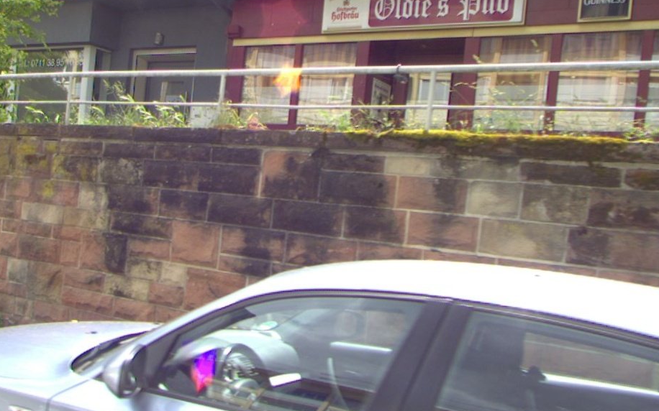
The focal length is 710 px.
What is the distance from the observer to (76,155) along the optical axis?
5.50 metres

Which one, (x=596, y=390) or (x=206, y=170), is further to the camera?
(x=206, y=170)

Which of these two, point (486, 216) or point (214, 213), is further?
point (214, 213)

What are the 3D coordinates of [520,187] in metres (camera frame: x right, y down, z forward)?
(1.03, -0.09, 4.14)

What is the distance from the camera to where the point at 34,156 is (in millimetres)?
5698

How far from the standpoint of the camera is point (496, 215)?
4218 millimetres

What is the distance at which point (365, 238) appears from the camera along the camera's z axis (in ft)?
14.8

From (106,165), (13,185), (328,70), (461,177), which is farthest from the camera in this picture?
(13,185)

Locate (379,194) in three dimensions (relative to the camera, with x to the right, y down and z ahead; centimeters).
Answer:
(29, -6, 444)

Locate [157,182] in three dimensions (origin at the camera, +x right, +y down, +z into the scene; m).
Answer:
(-1.27, -0.17, 5.13)

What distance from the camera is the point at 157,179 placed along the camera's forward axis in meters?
5.13

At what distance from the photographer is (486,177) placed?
4.23 m

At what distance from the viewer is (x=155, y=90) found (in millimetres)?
11631

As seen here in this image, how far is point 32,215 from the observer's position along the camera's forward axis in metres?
5.67

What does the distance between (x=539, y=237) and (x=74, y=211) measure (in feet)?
11.4

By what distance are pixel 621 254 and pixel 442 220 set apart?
0.93m

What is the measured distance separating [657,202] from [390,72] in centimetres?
169

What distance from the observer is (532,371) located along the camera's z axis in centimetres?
263

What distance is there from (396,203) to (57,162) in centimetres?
286

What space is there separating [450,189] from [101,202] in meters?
2.69

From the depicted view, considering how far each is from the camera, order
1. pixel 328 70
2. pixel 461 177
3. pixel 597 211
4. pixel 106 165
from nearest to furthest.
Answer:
pixel 597 211 < pixel 461 177 < pixel 328 70 < pixel 106 165

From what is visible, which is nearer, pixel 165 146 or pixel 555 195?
pixel 555 195

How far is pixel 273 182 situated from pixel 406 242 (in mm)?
965
